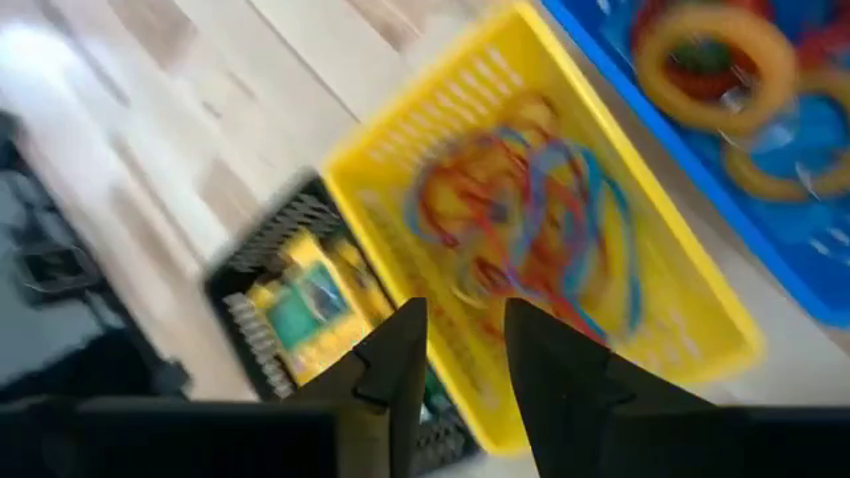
Question: For the part of the yellow basket near (695, 343) to be kept by the crop, which half of the frame should be trimmed off, left or right?
Answer: left

Question: Which side of the image centre has room free of the yellow basket near (695, 343), right or left?
Answer: left

